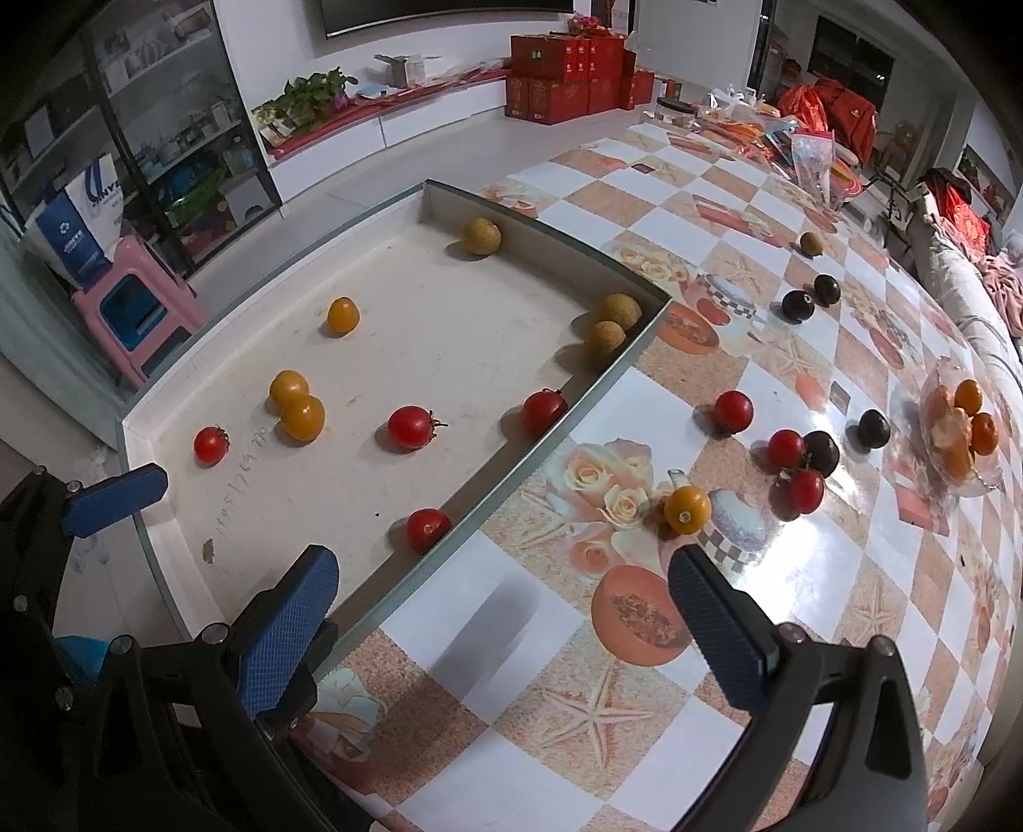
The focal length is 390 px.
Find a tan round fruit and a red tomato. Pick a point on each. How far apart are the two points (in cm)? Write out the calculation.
Tan round fruit: at (481, 238), depth: about 23.5 cm
Red tomato: at (428, 524), depth: about 14.8 cm
Gap in the image plane: about 16.5 cm
Depth gap = 23.5 - 14.8 = 8.7 cm
Straight-line distance = sqrt(gap in the image plane^2 + depth gap^2) = sqrt(16.5^2 + 8.7^2) = 18.7 cm
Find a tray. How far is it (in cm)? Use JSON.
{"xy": [456, 336], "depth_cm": 21.5}
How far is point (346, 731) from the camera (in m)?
0.124
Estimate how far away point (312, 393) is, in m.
0.198
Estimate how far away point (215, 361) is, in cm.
20.9
